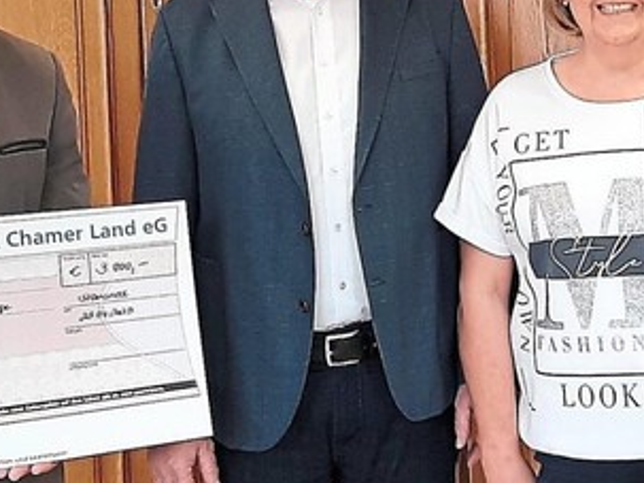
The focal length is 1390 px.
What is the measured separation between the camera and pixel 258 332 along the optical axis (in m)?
2.08

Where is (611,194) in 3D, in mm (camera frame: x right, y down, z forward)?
(377, -61, 1792)

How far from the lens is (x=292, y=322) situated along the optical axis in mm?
2067

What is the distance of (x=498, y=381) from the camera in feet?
6.38

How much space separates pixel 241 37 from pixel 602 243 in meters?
0.66

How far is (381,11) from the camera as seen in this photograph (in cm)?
213

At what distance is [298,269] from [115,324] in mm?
289

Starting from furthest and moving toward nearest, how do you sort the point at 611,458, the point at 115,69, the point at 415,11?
the point at 115,69 → the point at 415,11 → the point at 611,458

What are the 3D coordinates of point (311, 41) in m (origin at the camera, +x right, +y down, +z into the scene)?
(-0.02, -0.30, 2.13)

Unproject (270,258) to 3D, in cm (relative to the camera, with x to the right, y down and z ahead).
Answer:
(-7, 2, 208)

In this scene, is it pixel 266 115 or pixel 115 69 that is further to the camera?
pixel 115 69

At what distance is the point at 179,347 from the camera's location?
194 cm

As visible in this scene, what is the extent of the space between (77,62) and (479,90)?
98 cm

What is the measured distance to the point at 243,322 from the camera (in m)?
2.10

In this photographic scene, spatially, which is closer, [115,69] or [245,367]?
[245,367]

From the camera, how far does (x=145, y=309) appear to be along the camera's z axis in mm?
1929

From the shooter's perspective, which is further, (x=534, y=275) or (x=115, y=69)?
(x=115, y=69)

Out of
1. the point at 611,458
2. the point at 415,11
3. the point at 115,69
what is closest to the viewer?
the point at 611,458

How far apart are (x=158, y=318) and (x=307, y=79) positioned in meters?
0.44

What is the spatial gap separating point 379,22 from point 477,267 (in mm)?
425

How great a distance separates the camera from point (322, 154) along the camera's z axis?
2108 millimetres

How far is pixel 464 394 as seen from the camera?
212 centimetres

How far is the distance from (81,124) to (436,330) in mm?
1046
